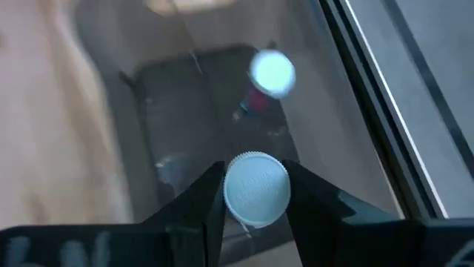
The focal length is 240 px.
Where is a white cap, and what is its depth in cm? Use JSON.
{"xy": [257, 193], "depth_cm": 8.6}
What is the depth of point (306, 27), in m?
0.237
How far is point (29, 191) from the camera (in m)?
0.175
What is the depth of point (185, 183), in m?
0.193
